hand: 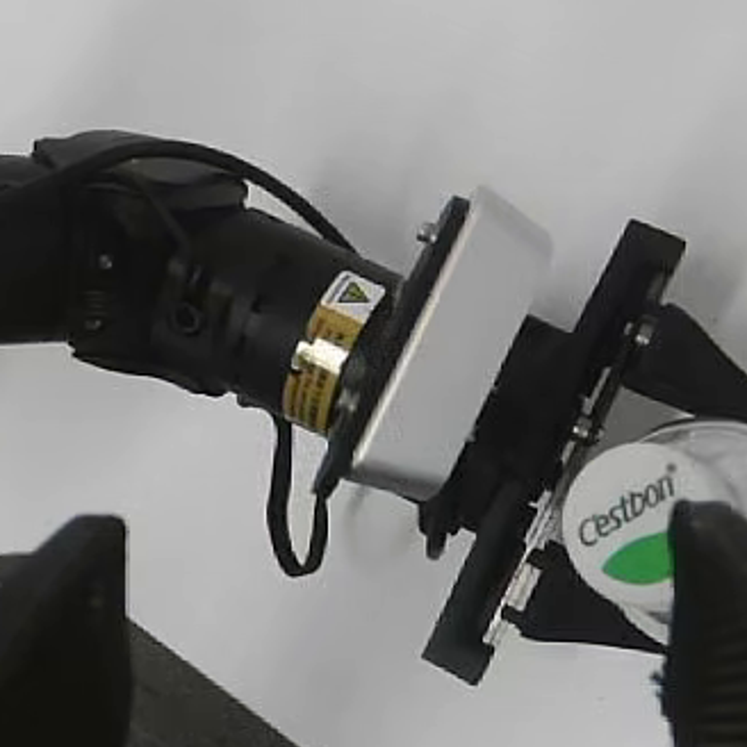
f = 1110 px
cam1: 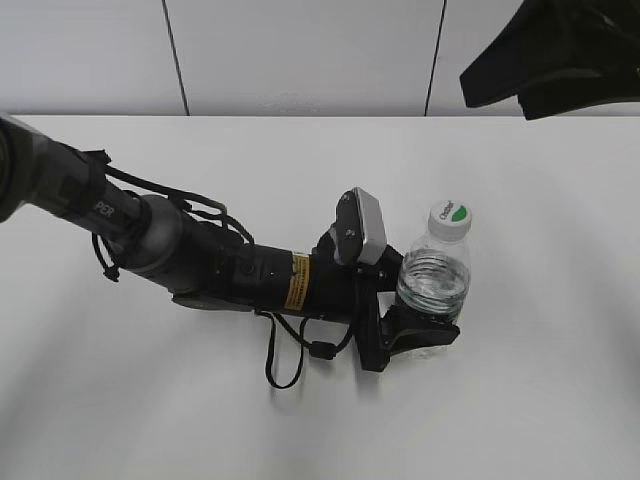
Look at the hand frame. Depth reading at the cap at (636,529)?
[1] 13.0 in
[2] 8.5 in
2
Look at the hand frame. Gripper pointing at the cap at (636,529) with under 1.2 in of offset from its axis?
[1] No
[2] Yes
1
